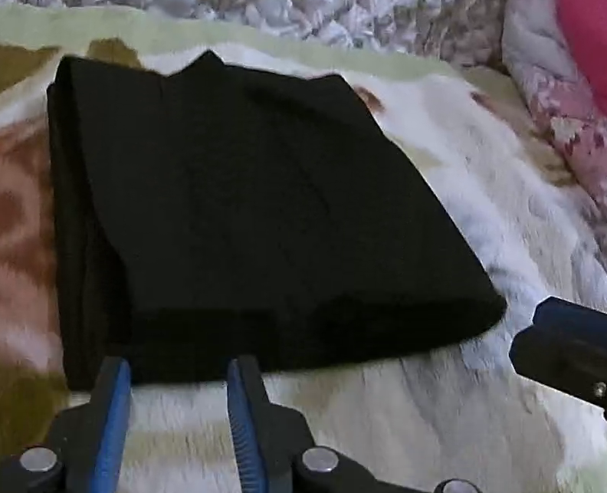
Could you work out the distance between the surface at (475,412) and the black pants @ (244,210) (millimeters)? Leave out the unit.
145

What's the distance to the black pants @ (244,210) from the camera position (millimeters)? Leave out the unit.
190

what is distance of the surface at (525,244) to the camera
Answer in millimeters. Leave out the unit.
330

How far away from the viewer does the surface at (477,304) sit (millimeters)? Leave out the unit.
214

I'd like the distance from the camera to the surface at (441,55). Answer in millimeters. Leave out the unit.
548

